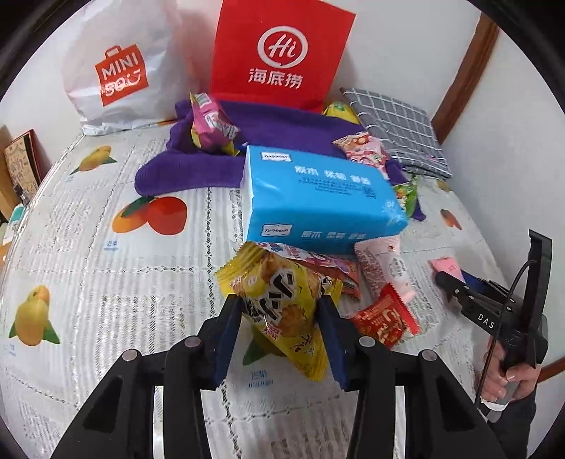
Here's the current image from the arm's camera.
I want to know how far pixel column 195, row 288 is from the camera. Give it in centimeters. 16 cm
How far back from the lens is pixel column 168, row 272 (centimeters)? 16 cm
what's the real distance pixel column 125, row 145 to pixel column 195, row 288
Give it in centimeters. 27 cm
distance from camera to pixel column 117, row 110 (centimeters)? 23 cm
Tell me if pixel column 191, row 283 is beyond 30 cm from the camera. No
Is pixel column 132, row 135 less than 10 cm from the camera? No
